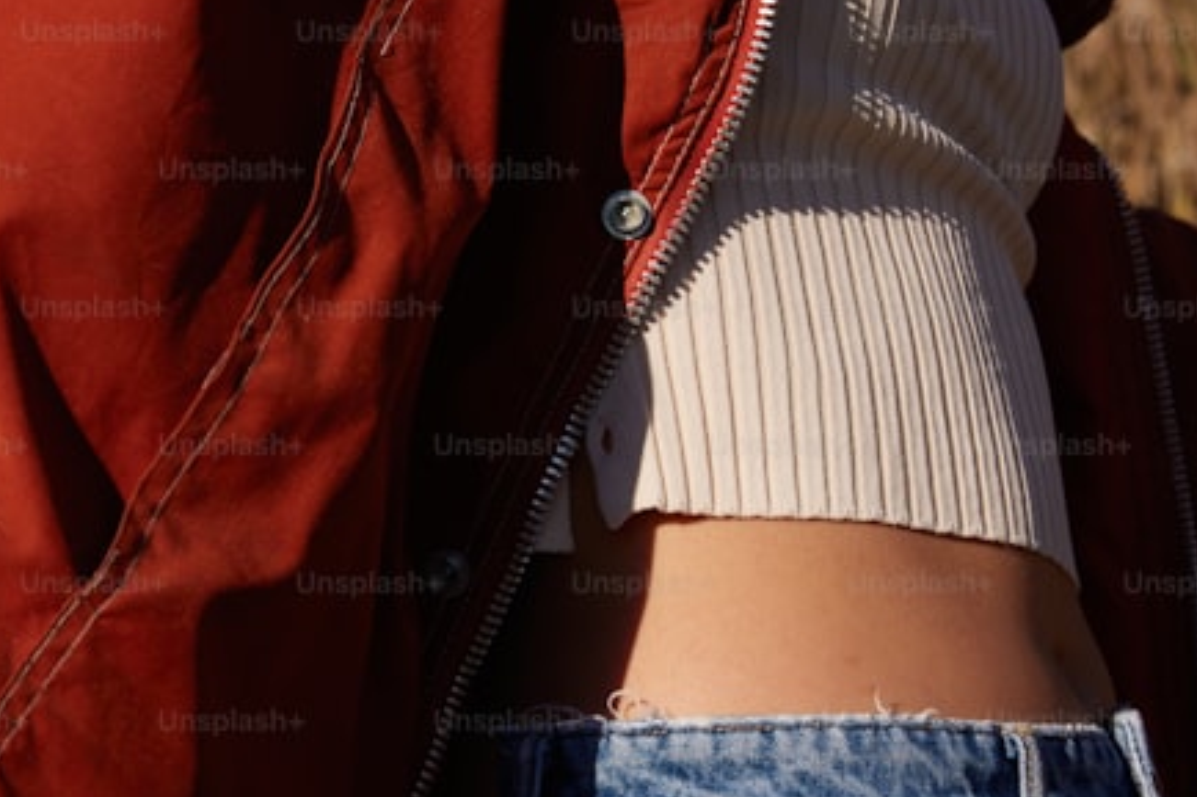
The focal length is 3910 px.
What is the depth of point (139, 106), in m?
1.300
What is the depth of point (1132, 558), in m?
1.609
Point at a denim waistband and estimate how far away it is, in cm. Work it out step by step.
Position in the image: (826, 781)
Opposite edges: (500, 787), (1151, 781)
Size in the image = √((1151 - 500)² + (787 - 781)²) = 651 px
Physical size ≈ 22.8 cm
Distance = focal length · physical size / size in the image = 3910 · 22.8 / 651 = 136.9 cm
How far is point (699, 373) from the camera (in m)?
1.406
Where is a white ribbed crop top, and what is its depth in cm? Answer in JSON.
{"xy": [859, 222], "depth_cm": 144.6}
